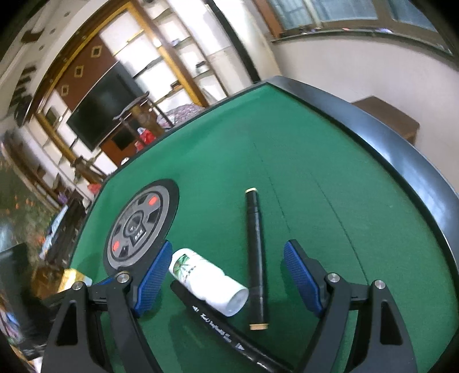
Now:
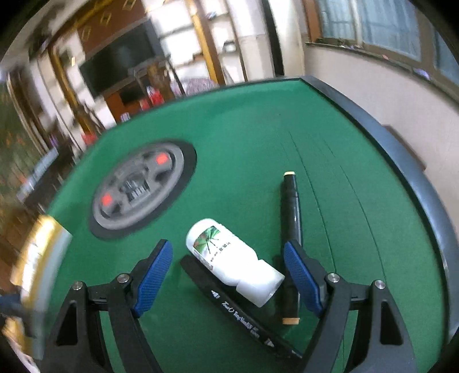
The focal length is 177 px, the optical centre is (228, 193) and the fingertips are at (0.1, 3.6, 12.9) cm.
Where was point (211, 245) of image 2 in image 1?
[183, 270]
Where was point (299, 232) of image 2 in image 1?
[259, 245]
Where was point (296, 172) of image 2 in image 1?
[259, 186]
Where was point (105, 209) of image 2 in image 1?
[115, 253]
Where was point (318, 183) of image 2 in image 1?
[283, 191]
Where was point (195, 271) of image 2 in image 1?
[180, 291]
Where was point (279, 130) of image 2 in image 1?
[247, 146]
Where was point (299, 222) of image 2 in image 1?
[260, 235]
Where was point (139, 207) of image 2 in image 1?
[140, 247]
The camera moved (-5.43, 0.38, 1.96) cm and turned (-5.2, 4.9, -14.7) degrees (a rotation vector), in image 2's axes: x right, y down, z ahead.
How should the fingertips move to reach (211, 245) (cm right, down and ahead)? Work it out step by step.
In image 1: (183, 270)
Lens distortion: too large to triangulate
Depth by eye ≈ 12.6 cm
Right of the camera = (x − centre x) × depth / focal length = (211 − 228) × 12.6 / 177 = -1.2 cm
Down from the camera = (y − centre y) × depth / focal length = (245 − 193) × 12.6 / 177 = 3.7 cm
From the fingertips = (right, down, depth) − fingertips = (-1.2, 3.7, 12.6) − (0.1, 3.6, 12.9) = (-1.3, 0.1, -0.3) cm
Between the fingers? yes
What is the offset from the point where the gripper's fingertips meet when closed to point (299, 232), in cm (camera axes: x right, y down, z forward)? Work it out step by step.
In image 1: (259, 245)
Lens distortion: small
With the camera's turn undone = (259, 245) rotated by (5.2, -4.9, 14.7) degrees = (232, 232)
Disparity in x = 232 − 299 = -67 px
Pixels from centre = 232 − 228 = 4 px
Depth = (focal length × move right − pixels from centre × move ahead) / disparity = (177 × (-5.43) − 4 × 1.96) / (-67) = (-961.11 − 7.84) / (-67) = -968.95 / (-67) = 14.5 cm
Right of the camera ≈ 6.3 cm
Down from the camera ≈ 3.5 cm
From the fingertips = (right, down, depth) − fingertips = (6.3, 3.5, 14.5) − (0.1, 3.6, 12.9) = (6.2, -0.1, 1.6) cm
Between the fingers? no
